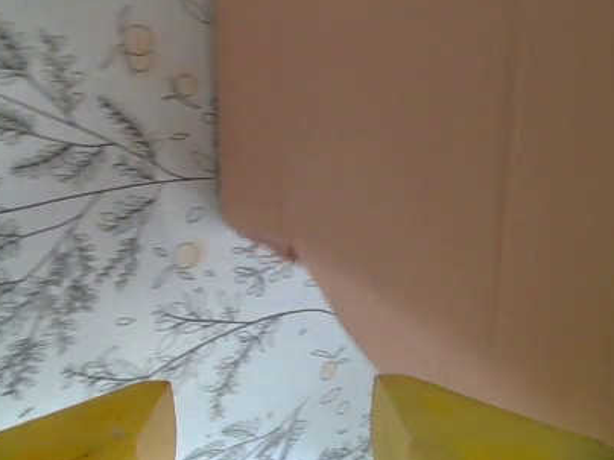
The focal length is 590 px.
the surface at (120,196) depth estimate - 17.4 cm
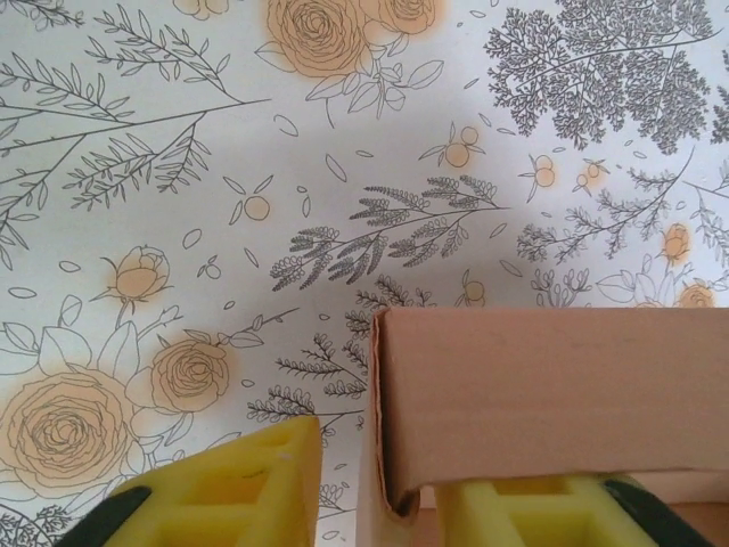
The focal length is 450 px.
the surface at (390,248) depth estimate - 18.4 cm
